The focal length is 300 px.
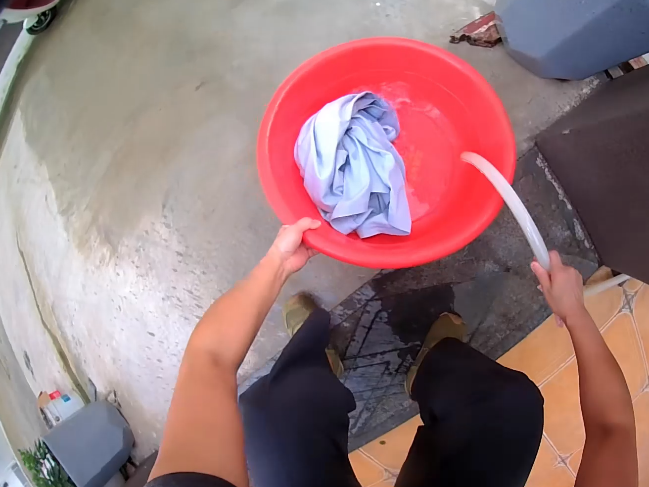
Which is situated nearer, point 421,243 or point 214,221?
point 421,243

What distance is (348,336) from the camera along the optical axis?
74.0cm

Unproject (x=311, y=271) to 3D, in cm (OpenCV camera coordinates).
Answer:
(-3.1, 6.7, 74.2)

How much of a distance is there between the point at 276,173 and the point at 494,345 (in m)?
0.674

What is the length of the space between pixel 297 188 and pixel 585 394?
2.062 ft

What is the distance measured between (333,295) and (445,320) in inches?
10.94

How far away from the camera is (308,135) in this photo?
0.610 metres

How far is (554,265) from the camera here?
0.381 meters

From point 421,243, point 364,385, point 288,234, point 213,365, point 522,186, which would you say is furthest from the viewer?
point 364,385

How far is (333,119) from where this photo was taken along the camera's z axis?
1.961 feet

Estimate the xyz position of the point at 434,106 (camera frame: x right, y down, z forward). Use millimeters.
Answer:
(242, -328, 626)

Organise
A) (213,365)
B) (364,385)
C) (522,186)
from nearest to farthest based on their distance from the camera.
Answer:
(213,365) < (522,186) < (364,385)

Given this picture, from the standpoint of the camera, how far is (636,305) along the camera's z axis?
55.9cm

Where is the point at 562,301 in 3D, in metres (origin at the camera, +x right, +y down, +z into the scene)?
(0.366, 0.085, 0.357)

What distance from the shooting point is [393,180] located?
57.8 centimetres

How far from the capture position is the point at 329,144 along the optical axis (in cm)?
58.2

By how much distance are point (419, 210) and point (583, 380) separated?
1.544 ft

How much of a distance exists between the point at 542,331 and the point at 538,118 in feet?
1.926

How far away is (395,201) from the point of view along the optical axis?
1.899ft

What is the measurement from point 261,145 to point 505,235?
0.584 m

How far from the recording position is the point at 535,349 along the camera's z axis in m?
0.648

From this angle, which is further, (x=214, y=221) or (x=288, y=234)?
(x=214, y=221)

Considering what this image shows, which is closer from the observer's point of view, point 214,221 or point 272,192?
point 272,192
